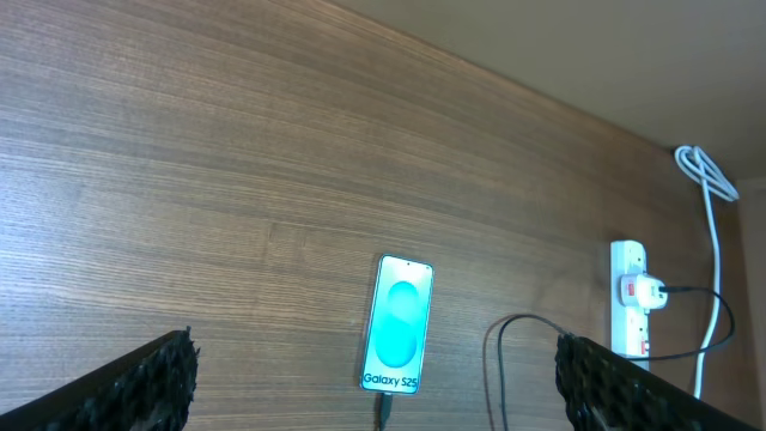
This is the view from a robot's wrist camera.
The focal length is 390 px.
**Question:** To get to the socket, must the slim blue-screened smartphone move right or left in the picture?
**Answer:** right

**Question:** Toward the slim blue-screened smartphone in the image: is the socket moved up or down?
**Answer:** down

